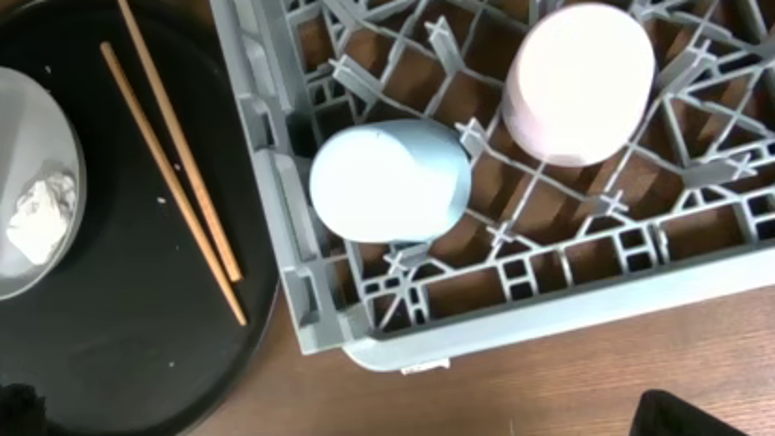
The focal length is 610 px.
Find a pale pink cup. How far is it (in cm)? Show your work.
Position in the image: (578, 77)
Opposite edges: (512, 62), (644, 106)
Apparent size = √((644 − 512)² + (106 − 62)²) = 139 px
Physical size ≈ 6.1 cm
Distance = focal length × physical size / apparent size = 610 × 6.1 / 139 = 26.8 cm
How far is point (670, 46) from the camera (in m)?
0.35
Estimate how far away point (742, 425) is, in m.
0.34
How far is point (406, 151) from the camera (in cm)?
29.4
